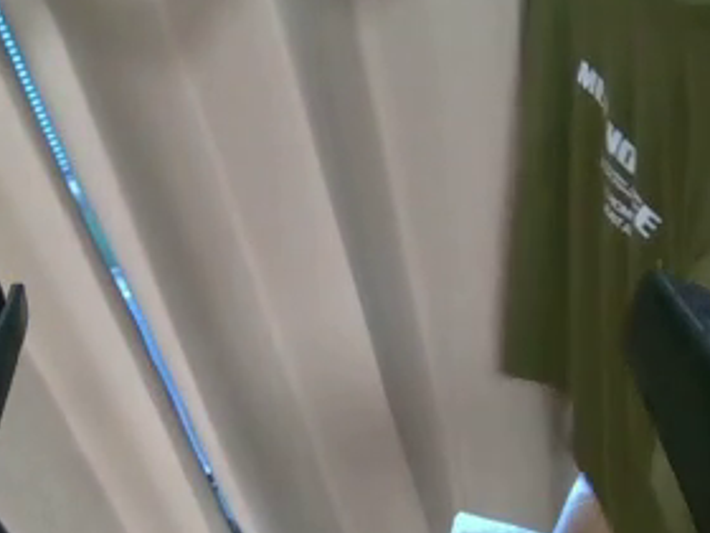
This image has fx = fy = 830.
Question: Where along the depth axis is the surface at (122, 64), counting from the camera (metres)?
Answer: 0.558

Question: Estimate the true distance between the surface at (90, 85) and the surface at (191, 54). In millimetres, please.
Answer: 72

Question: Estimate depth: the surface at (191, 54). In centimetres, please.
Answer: 56.8

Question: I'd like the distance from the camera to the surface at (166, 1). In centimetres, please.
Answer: 54.3

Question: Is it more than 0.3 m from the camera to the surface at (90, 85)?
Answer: yes

